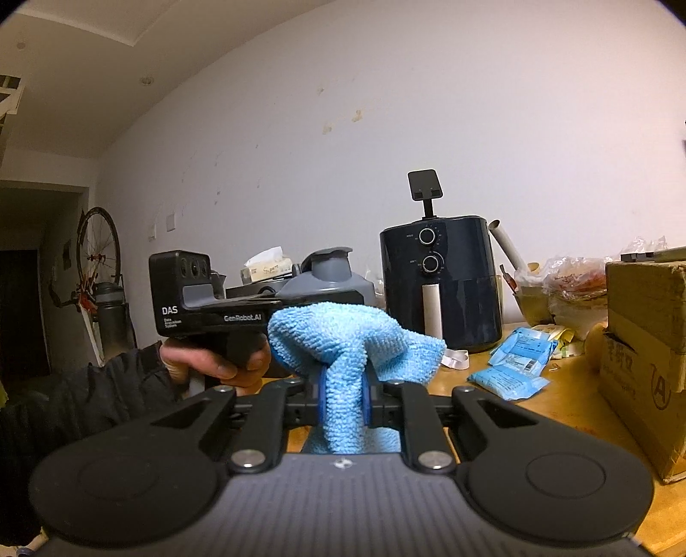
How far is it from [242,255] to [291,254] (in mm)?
281

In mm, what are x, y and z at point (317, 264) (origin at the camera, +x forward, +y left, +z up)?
(281, 20, 22)

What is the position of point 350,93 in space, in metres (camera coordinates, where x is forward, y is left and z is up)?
(1.177, -0.042, 0.837)

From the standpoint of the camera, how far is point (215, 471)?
0.051m

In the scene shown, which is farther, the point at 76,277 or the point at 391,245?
the point at 76,277

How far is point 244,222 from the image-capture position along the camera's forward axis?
1447 millimetres

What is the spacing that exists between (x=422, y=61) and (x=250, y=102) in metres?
0.890

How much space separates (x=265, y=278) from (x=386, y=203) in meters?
0.589

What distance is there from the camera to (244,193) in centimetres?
143.9

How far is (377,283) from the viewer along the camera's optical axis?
100.0 cm

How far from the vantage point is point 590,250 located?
84.4cm

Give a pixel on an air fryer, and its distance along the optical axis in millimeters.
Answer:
(441, 277), 632 millimeters

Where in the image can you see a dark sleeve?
[85,399]

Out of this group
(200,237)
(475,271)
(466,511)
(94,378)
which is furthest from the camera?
(200,237)

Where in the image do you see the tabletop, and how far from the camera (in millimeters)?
[558,399], 332 millimeters

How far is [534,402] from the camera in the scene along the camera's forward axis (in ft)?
1.113

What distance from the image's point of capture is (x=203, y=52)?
4.693ft

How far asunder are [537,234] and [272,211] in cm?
108.2

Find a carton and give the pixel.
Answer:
(642, 351)

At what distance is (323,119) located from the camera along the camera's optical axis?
1.238m

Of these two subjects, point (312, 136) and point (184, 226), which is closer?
point (312, 136)

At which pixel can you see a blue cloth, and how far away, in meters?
(343, 342), 0.119 meters
